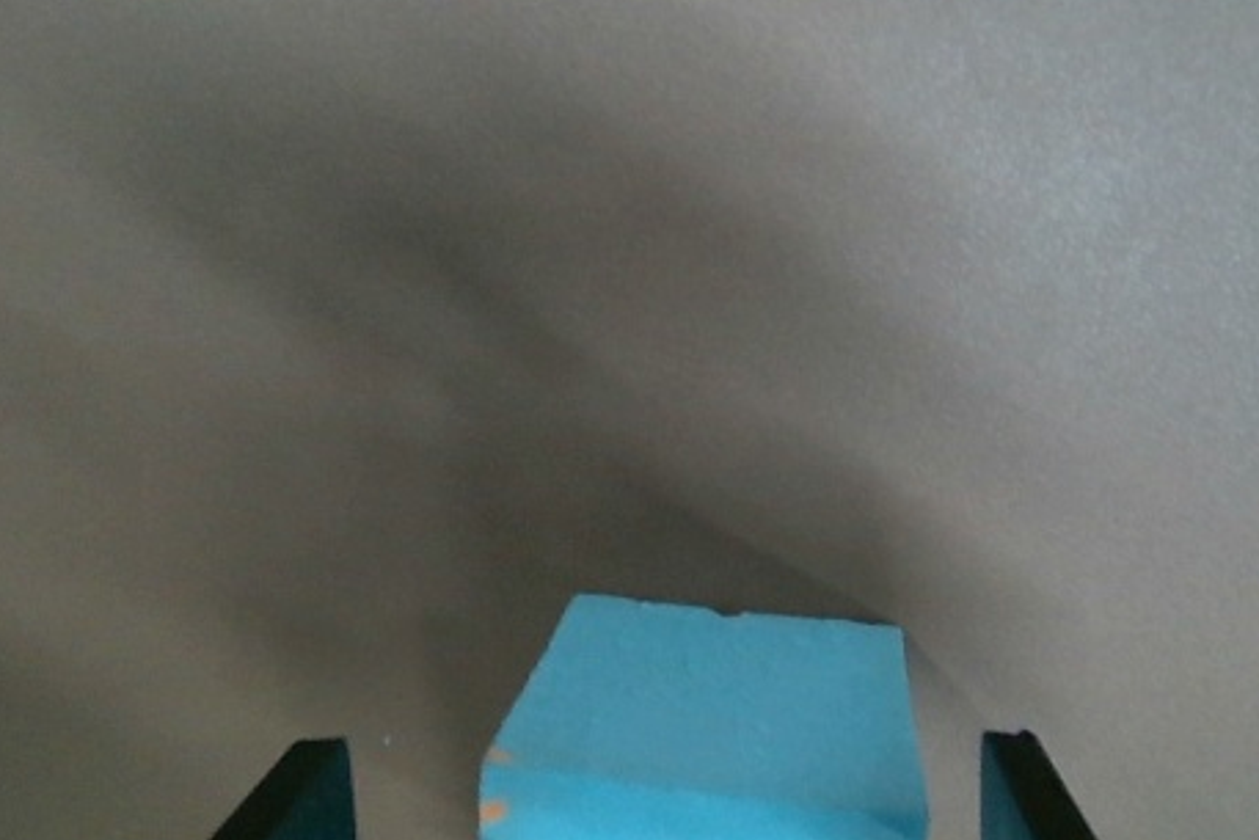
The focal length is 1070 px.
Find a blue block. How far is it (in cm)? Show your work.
Position in the image: (706, 808)
Edge pixels: (483, 803), (926, 817)
Size in pixels = sqrt((926 - 483)^2 + (817 - 803)^2) = 443 px
Physical size: about 5.8 cm
Depth = focal length * physical size / size in pixels = 1070 * 5.8 / 443 = 14.0 cm
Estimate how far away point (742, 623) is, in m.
0.186
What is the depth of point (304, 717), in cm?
20.4
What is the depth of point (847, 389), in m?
0.184
